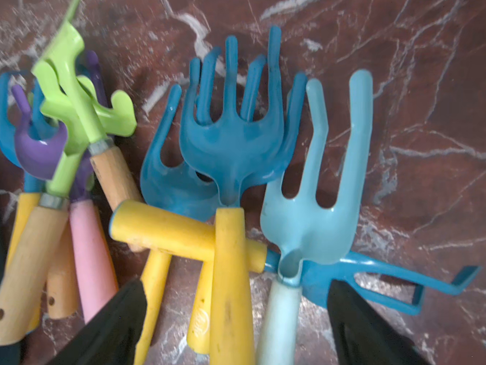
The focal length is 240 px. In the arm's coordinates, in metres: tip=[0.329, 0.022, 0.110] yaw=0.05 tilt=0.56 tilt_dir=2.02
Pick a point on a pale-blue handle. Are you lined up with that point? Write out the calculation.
Pale-blue handle: at (280, 315)
Going straight down, the gripper lands at: (258, 245)
Error right in the image ≈ 0.014 m
Error up in the image ≈ -0.032 m
Image right, in the arm's axes = (cos(yaw), sin(yaw)) = (cos(0.05), sin(0.05)) = (0.999, 0.050)
Image up, in the arm's axes = (-sin(yaw), cos(yaw)) = (-0.050, 0.999)
Move = error right × image right + error up × image up = 0.014 × (0.999, 0.050) + (-0.032) × (-0.050, 0.999) = (0.016, -0.031) m
Goal = tip + move = (0.329, 0.022) + (0.016, -0.031) = (0.345, -0.009) m
Length of the move = √(0.016² + (-0.031)²) = 0.035 m
Lined up (within 0.02 m)? 0.035 ≥ 0.02, so no
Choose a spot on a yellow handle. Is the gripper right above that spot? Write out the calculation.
Yellow handle: at (227, 279)
Going straight down, the gripper lands at: (258, 245)
Error right in the image ≈ -0.013 m
Error up in the image ≈ -0.010 m
Image right, in the arm's axes = (cos(yaw), sin(yaw)) = (cos(0.05), sin(0.05)) = (0.999, 0.050)
Image up, in the arm's axes = (-sin(yaw), cos(yaw)) = (-0.050, 0.999)
Move = error right × image right + error up × image up = -0.013 × (0.999, 0.050) + (-0.010) × (-0.050, 0.999) = (-0.012, -0.011) m
Goal = tip + move = (0.329, 0.022) + (-0.012, -0.011) = (0.317, 0.011) m
Length of the move = √((-0.012)² + (-0.011)²) = 0.016 m
Lined up (within 0.02 m)? 0.016 < 0.02, so yes
